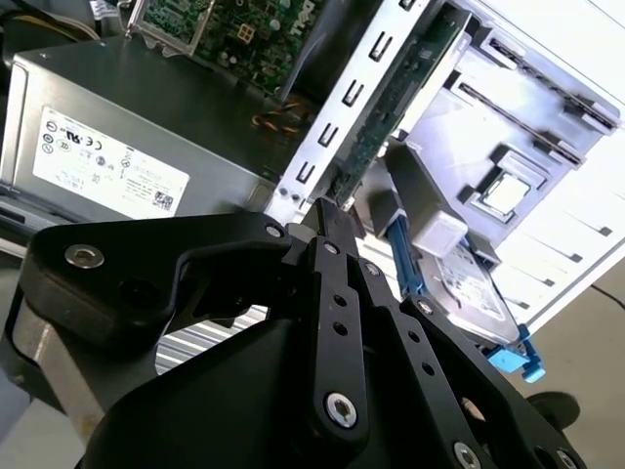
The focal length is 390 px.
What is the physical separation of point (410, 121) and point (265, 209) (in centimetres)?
13.3

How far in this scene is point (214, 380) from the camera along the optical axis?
0.065 m

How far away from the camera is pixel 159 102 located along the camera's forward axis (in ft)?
0.725

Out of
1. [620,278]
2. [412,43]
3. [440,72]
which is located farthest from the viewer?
[620,278]

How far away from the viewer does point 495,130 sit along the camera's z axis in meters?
0.346

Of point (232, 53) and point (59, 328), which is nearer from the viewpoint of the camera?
point (59, 328)

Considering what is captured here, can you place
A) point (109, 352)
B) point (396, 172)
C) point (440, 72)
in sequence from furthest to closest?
point (396, 172) → point (440, 72) → point (109, 352)

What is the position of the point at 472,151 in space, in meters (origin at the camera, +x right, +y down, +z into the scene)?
(0.149, -0.076, 0.357)

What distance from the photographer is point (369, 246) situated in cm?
42.1

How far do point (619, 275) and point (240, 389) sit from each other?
1.803 metres

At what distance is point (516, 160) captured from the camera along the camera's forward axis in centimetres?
35.3

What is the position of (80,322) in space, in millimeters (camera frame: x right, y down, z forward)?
(-39, 15, 65)

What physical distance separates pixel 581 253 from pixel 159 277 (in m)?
0.479

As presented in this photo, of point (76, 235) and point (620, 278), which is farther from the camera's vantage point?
point (620, 278)

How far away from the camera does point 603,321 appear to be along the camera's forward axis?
157.1 cm

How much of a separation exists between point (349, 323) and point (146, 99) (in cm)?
19.0

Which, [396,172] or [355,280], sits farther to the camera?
[396,172]

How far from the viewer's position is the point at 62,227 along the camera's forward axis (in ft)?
0.244

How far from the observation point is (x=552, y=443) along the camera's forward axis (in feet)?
0.263

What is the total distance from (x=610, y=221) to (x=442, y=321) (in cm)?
40.3

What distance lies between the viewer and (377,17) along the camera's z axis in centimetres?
15.8

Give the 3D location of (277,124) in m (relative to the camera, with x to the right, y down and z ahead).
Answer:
(-0.024, -0.078, 0.275)

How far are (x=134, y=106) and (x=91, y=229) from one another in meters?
0.146
